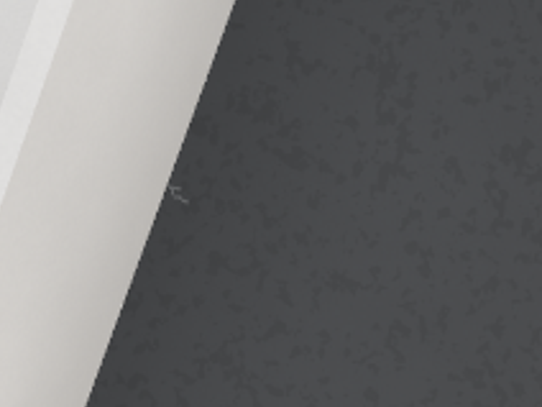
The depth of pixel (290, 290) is 14.0 centimetres.
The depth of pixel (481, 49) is 13.7 centimetres.
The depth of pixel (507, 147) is 13.5 centimetres.
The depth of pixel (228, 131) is 14.5 centimetres.
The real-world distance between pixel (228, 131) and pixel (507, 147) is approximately 5.4 centimetres.
